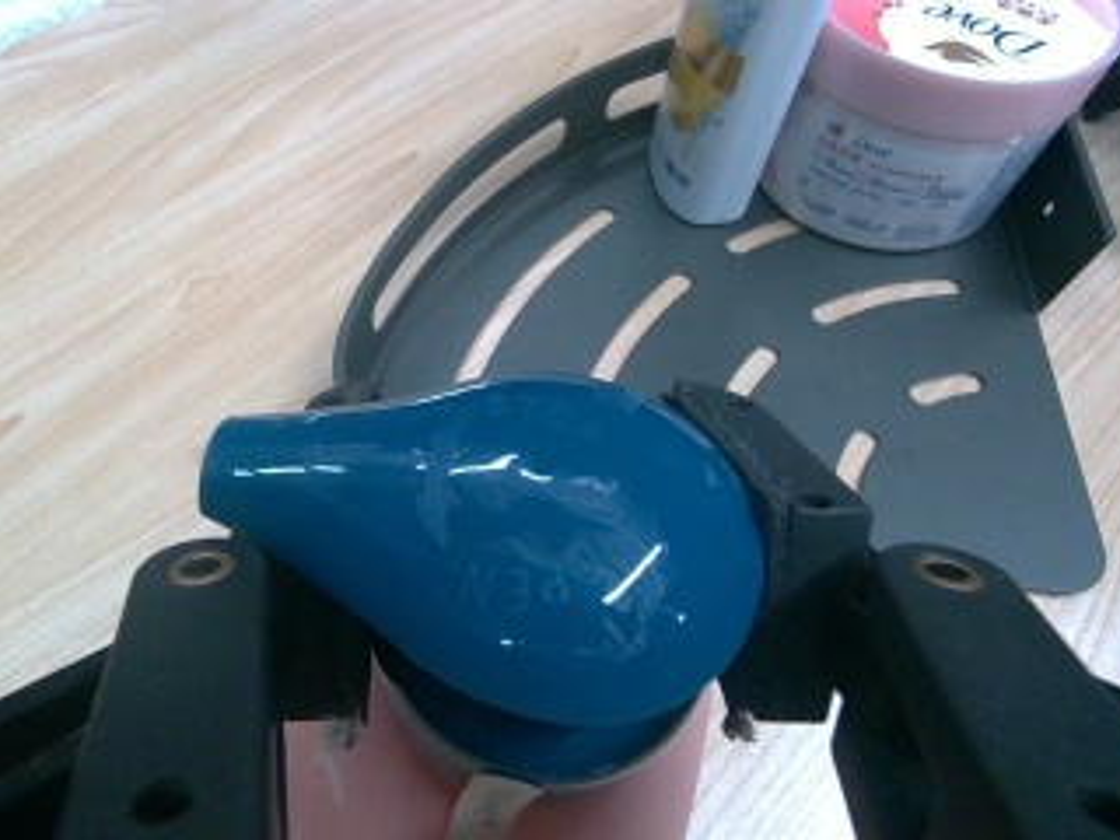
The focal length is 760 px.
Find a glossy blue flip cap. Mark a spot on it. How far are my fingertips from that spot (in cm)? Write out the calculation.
Where the fingertips would meet: pixel (523, 471), depth ~ 11.4 cm
Glossy blue flip cap: pixel (516, 516), depth ~ 7.3 cm
Forward = object depth - fingertip depth = 7.3 - 11.4 = -4.1 cm
Right of the fingertips ~ -0.4 cm
Down from the fingertips ~ 0.2 cm
Total distance = sqrt(forward**2 + right**2 + down**2) = sqrt((-4.1)**2 + (-0.4)**2 + 0.2**2) = 4.1 cm
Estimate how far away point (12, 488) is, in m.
0.234
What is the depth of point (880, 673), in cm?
7.1
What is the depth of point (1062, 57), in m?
0.219
